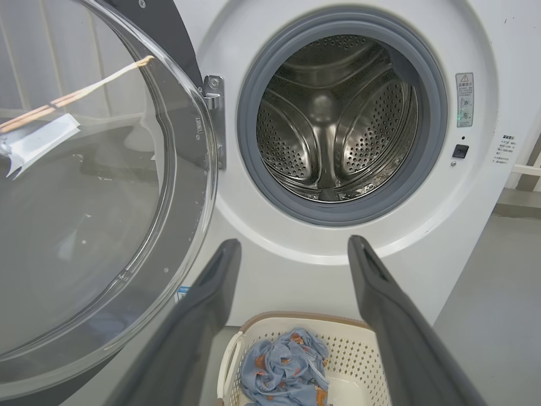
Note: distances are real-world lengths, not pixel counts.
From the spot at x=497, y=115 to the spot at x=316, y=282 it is 0.40 m.
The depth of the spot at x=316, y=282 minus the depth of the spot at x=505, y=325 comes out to -0.12 m.
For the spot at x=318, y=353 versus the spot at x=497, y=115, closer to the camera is the spot at x=497, y=115.
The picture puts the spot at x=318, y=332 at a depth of 0.51 m.
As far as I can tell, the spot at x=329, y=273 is 0.52 m from the camera.
